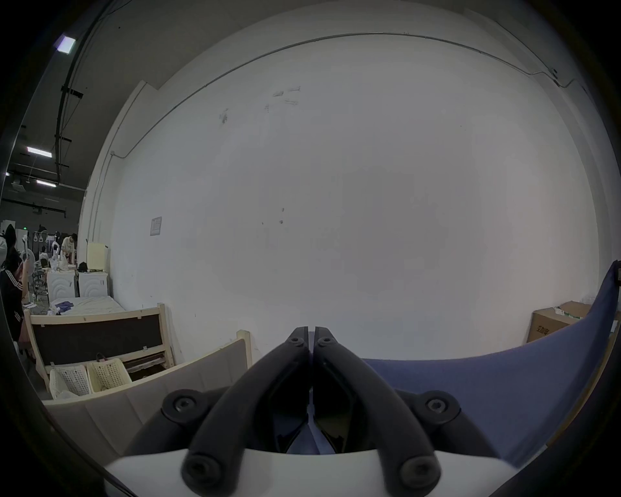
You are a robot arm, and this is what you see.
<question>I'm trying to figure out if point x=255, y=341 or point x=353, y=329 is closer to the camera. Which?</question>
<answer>Point x=353, y=329.</answer>
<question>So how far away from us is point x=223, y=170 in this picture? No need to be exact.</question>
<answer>About 101 centimeters.</answer>
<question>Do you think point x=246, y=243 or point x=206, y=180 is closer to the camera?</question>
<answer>Point x=246, y=243.</answer>
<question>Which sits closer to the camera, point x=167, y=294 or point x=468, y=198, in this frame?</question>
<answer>Point x=468, y=198.</answer>
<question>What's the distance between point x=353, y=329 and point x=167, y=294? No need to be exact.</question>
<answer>About 139 centimeters.</answer>
